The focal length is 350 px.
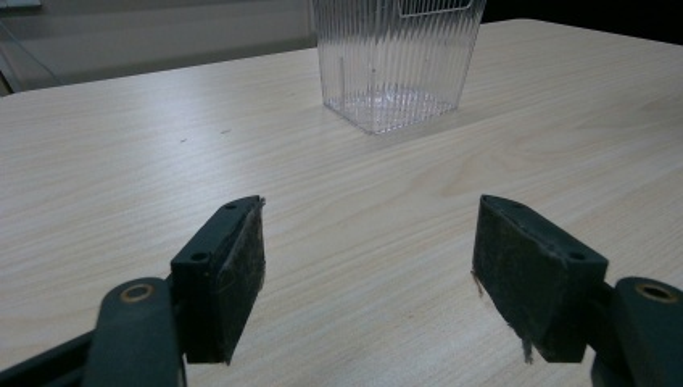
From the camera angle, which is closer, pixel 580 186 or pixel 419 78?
pixel 580 186

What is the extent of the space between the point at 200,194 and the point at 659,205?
0.272 meters

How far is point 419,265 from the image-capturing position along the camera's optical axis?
0.167 meters

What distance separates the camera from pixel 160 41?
1370mm

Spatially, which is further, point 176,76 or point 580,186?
point 176,76

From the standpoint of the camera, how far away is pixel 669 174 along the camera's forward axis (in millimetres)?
229

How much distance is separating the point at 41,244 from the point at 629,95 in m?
0.479

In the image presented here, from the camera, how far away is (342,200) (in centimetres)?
20.7

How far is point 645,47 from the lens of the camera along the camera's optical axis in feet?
1.569

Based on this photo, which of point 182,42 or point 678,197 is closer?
point 678,197

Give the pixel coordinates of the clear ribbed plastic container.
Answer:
(398, 55)

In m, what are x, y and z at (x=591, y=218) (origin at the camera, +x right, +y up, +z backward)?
(0.140, -0.014, -0.194)

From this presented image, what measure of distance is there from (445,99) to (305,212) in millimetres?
170

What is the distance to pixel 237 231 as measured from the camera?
80 mm

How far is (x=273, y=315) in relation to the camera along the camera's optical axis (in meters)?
0.145

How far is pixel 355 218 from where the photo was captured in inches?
7.62

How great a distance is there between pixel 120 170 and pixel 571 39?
1.990ft

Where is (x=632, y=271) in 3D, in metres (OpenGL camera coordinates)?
(0.137, -0.037, -0.163)
